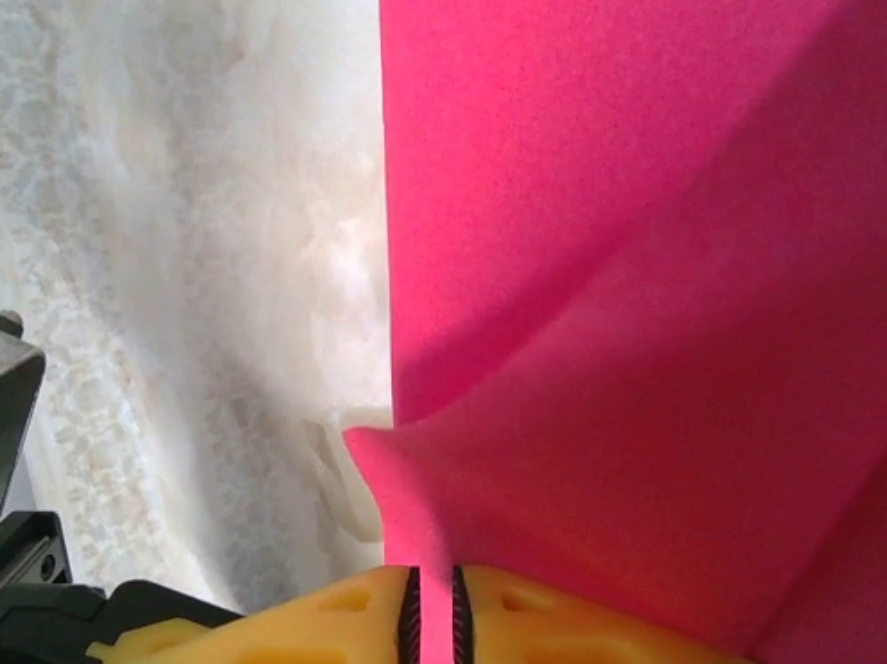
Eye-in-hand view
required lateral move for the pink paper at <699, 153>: Right.
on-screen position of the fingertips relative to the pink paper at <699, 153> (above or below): Below.
